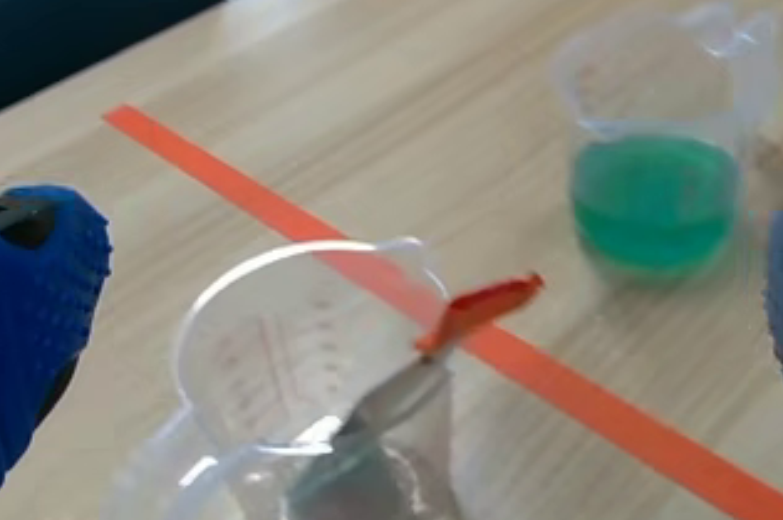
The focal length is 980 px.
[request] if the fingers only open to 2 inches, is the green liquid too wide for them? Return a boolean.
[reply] true
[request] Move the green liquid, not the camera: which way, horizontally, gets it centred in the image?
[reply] left
